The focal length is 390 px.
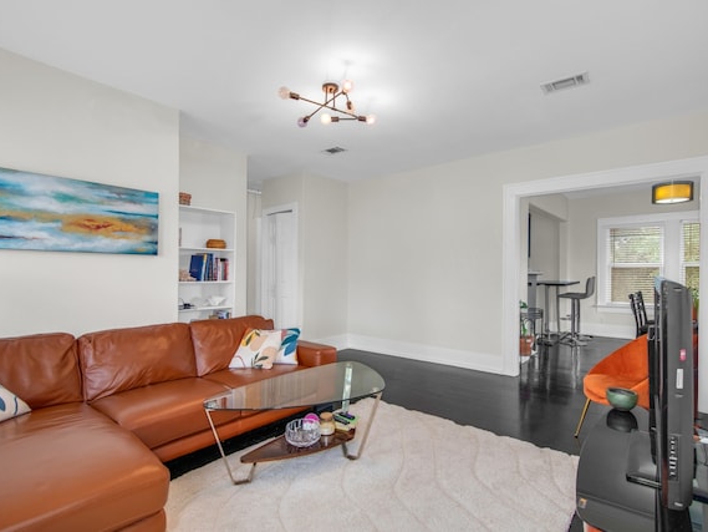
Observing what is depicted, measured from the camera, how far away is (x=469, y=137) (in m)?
4.15

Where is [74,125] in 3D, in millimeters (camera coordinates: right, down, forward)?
(-2093, -1051, 2932)

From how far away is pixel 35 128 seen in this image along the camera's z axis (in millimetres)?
2751

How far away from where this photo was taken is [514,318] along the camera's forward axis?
15.0 ft

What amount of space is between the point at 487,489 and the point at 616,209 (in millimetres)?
6818

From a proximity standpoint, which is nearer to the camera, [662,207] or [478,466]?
[478,466]

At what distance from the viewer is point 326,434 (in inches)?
92.6

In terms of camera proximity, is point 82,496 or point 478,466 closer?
point 82,496

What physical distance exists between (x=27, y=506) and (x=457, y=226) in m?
4.63

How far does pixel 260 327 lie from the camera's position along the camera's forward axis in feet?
11.5

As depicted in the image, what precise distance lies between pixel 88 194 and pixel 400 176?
3821 millimetres

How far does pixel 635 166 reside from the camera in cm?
375

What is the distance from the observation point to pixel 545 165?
431cm

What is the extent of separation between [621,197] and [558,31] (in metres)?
5.95

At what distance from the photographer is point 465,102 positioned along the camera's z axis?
331 cm

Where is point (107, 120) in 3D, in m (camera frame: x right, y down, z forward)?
(-1.94, -1.15, 3.09)

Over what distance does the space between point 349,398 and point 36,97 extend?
2.97 metres

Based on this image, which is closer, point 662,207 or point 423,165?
point 423,165

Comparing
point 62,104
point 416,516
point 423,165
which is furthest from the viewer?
point 423,165

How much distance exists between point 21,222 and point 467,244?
4316 millimetres

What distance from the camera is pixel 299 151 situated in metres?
4.65

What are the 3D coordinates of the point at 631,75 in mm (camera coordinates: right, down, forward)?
(1989, -1366, 2848)

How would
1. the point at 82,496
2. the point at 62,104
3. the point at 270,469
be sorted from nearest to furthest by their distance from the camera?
the point at 82,496 < the point at 270,469 < the point at 62,104
